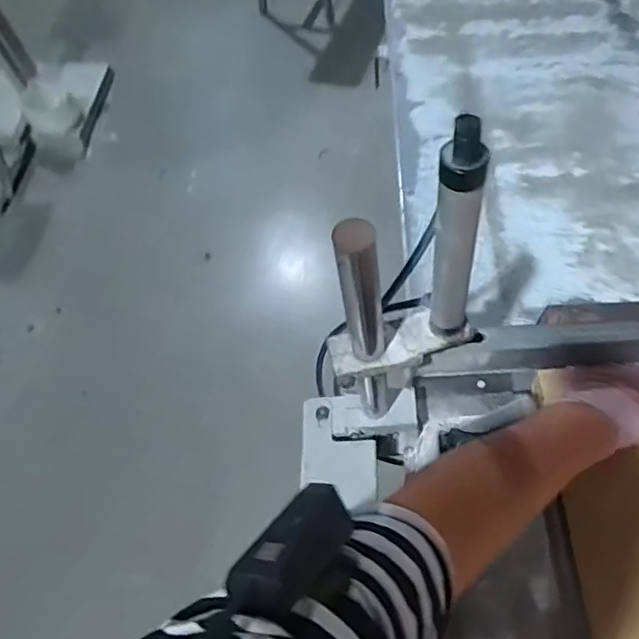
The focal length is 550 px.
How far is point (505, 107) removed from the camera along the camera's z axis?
0.907m

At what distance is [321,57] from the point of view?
2.541m

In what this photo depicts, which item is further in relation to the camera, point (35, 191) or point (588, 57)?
point (35, 191)

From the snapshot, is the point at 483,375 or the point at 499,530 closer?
the point at 499,530

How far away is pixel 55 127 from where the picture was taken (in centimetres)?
242.0

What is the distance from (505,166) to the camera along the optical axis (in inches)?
32.58

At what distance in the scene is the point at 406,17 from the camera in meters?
1.096

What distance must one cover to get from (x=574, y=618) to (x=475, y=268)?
0.439 meters

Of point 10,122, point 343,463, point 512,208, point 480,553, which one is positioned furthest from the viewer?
point 10,122

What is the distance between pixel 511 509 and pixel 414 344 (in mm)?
160

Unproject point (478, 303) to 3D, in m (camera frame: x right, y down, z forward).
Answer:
(0.213, -0.021, 0.703)

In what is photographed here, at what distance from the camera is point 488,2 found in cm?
109.2

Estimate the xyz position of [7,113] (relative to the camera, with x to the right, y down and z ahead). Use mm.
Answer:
(-1074, -728, 2174)

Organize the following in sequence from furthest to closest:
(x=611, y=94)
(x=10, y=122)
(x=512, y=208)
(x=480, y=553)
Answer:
1. (x=10, y=122)
2. (x=611, y=94)
3. (x=512, y=208)
4. (x=480, y=553)

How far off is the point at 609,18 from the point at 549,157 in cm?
42.7

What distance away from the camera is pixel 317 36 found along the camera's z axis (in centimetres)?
255.8

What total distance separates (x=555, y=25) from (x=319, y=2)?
1.744 meters

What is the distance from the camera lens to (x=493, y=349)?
1.640ft

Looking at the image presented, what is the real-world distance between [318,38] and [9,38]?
3.891ft

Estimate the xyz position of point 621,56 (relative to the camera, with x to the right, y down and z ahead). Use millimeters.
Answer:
(566, -493, 963)

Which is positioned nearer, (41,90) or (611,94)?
(611,94)

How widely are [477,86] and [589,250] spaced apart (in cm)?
39.2

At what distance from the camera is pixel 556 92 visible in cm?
91.6
